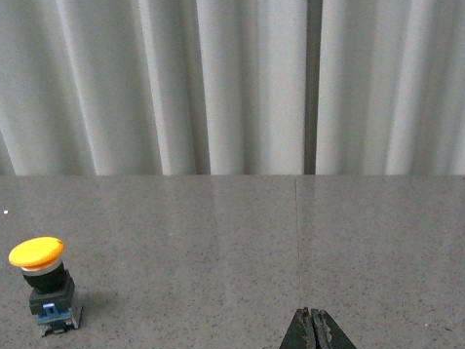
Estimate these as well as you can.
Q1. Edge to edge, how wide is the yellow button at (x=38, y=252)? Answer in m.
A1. 0.038m

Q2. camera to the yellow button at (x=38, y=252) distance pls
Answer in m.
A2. 0.300m

